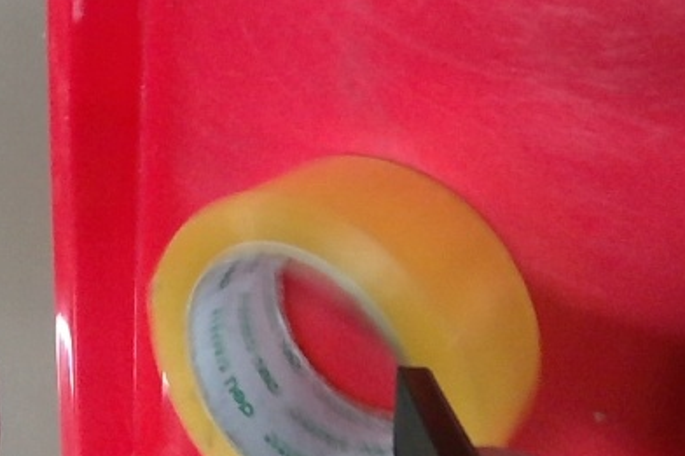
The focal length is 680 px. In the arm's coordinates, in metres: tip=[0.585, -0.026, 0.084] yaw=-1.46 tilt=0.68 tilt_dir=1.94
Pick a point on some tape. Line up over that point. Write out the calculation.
Tape: pixel (303, 455)
Going straight down, the gripper lands at: (365, 258)
Offset right in the image: about 0.000 m
Offset up in the image: about -0.053 m
Image right, in the arm's axes = (cos(yaw), sin(yaw)) = (cos(-1.46), sin(-1.46)) = (0.111, -0.994)
Image up, in the arm's axes = (-sin(yaw), cos(yaw)) = (0.994, 0.111)
Move = offset right * image right + offset up * image up = 0.000 * (0.111, -0.994) + (-0.053) * (0.994, 0.111) = (-0.053, -0.006) m
Target = tip + move = (0.585, -0.026) + (-0.053, -0.006) = (0.532, -0.032) m
Length of the move = sqrt((-0.053)^2 + (-0.006)^2) = 0.053 m
Lined up to begin with (within 0.02 m)? 0.053 >= 0.02, so no
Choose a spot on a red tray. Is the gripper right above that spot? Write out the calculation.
Red tray: pixel (535, 6)
Going straight down, the gripper lands at: (365, 258)
Offset right in the image: about 0.047 m
Offset up in the image: about 0.086 m
Image right, in the arm's axes = (cos(yaw), sin(yaw)) = (cos(-1.46), sin(-1.46)) = (0.111, -0.994)
Image up, in the arm's axes = (-sin(yaw), cos(yaw)) = (0.994, 0.111)
Move = offset right * image right + offset up * image up = 0.047 * (0.111, -0.994) + 0.086 * (0.994, 0.111) = (0.091, -0.037) m
Target = tip + move = (0.585, -0.026) + (0.091, -0.037) = (0.676, -0.063) m
Length of the move = sqrt(0.091^2 + (-0.037)^2) = 0.098 m
Lined up (within 0.02 m)? 0.098 >= 0.02, so no
